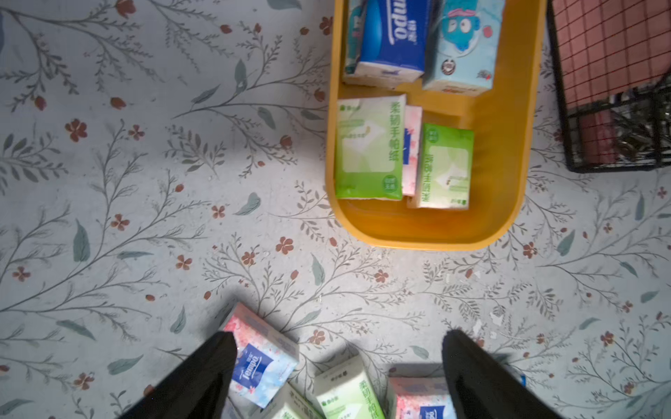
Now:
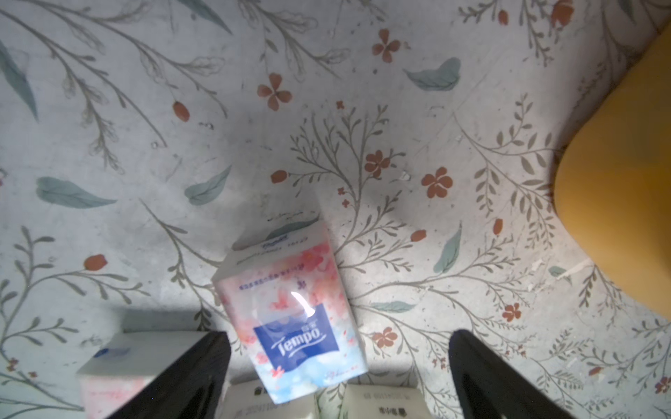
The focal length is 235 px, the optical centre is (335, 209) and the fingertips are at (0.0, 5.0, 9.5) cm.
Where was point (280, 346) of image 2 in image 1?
[243, 375]
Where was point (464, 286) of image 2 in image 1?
[340, 281]
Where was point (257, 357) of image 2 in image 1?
[236, 387]
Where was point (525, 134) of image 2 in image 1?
[310, 195]
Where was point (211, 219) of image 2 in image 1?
[189, 335]
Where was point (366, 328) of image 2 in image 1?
[302, 339]
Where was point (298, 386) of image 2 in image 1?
[268, 391]
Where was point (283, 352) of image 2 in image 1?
[247, 377]
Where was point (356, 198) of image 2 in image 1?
[250, 279]
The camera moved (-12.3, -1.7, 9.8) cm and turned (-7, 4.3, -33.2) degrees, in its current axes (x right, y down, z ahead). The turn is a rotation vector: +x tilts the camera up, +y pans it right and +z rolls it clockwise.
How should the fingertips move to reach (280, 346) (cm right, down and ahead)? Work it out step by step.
Match in image 1: (243, 375)
Lens distortion: small, but non-square pixels can throw off triangulation
Depth by eye ≈ 10.9 cm
Right of the camera ≈ -2.5 cm
Down from the camera ≈ 6.0 cm
Offset = (right, down, depth) - fingertips = (-2.5, 6.0, 10.9) - (0.0, 5.0, 9.5) = (-2.5, 1.0, 1.4) cm
Would closing now pinch that exact spot? maybe
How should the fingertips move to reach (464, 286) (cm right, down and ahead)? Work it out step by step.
Match in image 1: (340, 281)
Lens distortion: small
With the camera's turn undone = (340, 281) rotated by (7, -4.3, 33.2) degrees = (292, 239)
Disparity in x = 292 - 464 = -172 px
Pixels from centre = 292 - 335 = -43 px
Depth = (focal length × move right - pixels from centre × move ahead) / disparity = (235 × (-12.3) - (-43) × 9.8) / (-172) = (-2890.5 - (-421.4)) / (-172) = -2469.1 / (-172) = 14.4 cm
Right of the camera ≈ 7.9 cm
Down from the camera ≈ 4.4 cm
Offset = (right, down, depth) - fingertips = (7.9, 4.4, 14.4) - (0.0, 5.0, 9.5) = (7.9, -0.6, 4.9) cm
Would closing now pinch that exact spot? no
